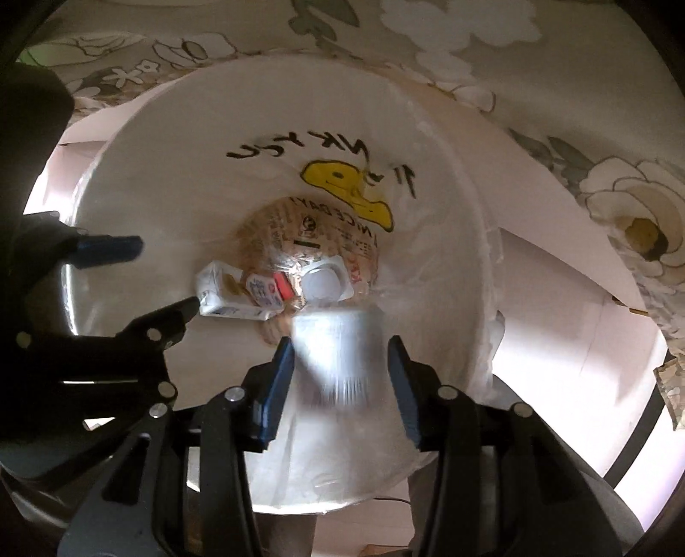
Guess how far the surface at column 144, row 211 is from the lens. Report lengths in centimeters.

15.5

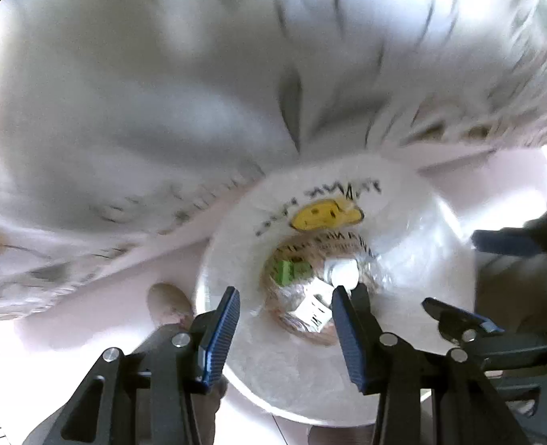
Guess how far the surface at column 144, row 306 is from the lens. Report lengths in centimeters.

44.2

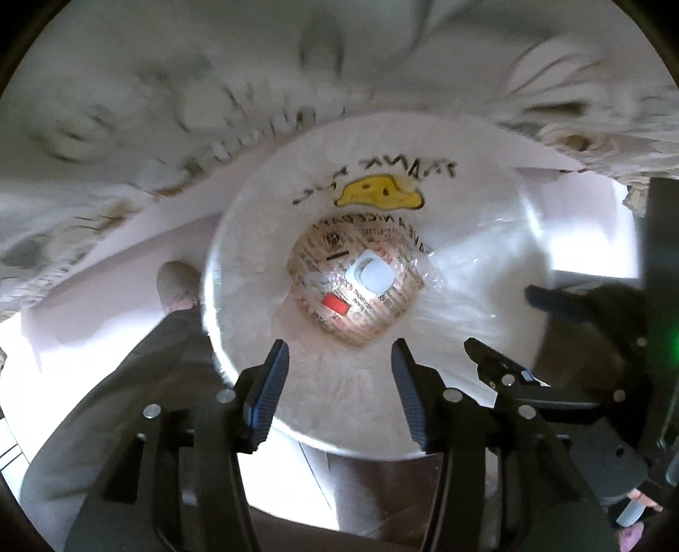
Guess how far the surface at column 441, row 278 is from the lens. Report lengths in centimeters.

30.6

